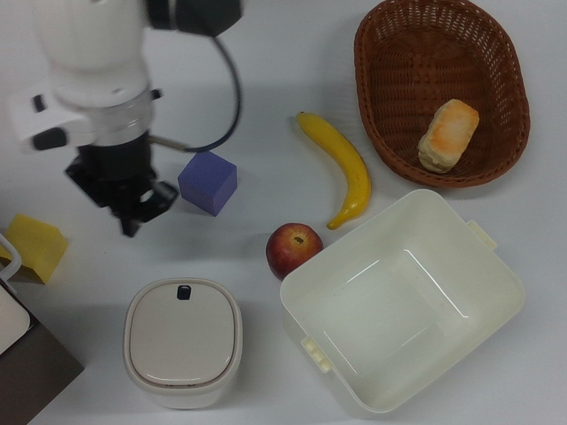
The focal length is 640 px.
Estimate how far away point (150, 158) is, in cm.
64.5
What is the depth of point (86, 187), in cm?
69.6
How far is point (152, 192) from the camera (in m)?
0.665
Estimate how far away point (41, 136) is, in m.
0.553
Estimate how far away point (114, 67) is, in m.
0.516
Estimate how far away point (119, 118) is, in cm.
55.8
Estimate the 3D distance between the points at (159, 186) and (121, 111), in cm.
12.8
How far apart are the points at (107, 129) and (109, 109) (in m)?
0.023
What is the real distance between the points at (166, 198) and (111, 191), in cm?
6.4
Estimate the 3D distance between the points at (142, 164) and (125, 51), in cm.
14.4
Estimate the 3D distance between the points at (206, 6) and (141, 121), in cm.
11.7
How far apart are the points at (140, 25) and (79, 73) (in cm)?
6.4
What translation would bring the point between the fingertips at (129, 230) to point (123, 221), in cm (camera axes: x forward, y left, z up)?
-3.4, 0.1, 1.1
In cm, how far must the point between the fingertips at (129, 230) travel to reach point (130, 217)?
5.0
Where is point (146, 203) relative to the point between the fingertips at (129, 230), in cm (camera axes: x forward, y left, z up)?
-4.5, -2.8, 3.1
